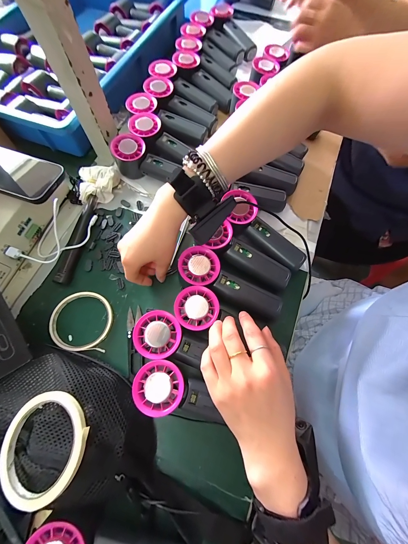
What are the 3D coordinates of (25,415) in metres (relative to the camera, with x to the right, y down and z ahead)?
(-0.191, 0.154, 0.240)

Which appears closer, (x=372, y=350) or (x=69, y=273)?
(x=372, y=350)

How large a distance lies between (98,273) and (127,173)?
0.201m

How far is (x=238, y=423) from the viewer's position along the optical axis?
20.6 cm

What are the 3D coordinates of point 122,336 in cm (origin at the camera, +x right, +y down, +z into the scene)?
(-11.8, 9.4, 32.3)

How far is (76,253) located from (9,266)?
100 mm

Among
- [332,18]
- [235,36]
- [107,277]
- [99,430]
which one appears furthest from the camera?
[235,36]

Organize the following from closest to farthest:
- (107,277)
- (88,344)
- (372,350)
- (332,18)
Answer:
1. (372,350)
2. (88,344)
3. (107,277)
4. (332,18)

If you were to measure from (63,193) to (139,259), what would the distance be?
0.253 meters

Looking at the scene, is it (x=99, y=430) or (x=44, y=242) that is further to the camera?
(x=44, y=242)

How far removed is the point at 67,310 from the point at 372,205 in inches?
26.37

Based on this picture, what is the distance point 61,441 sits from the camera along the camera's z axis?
0.747 ft

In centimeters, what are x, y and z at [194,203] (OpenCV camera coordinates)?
(-1.1, -7.9, 25.9)

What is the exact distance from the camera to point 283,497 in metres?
0.189

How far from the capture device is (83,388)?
0.854 feet

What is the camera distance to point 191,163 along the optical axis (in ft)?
0.807

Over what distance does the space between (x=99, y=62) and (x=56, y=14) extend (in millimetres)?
299

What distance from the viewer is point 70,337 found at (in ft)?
1.063

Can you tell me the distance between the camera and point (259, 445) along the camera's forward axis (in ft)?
0.639

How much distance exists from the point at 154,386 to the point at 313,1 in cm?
70.9

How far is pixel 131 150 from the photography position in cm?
38.4

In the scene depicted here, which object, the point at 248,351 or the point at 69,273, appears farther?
the point at 69,273

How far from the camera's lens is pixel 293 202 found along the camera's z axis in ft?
1.337
